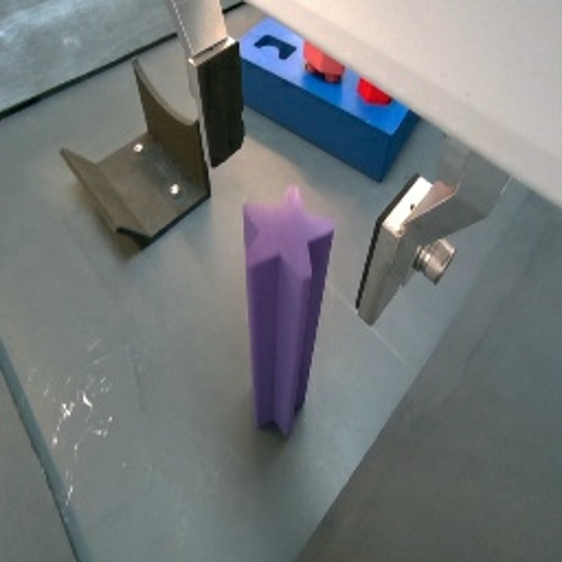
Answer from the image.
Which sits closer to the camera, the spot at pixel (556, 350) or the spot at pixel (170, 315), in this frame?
the spot at pixel (556, 350)
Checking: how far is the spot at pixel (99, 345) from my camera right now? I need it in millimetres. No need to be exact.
around 296 mm
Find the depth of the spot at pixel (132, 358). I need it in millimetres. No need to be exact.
around 291 mm
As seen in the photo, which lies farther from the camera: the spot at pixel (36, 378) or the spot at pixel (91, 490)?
the spot at pixel (36, 378)
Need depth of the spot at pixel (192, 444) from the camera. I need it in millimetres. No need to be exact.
around 259 mm
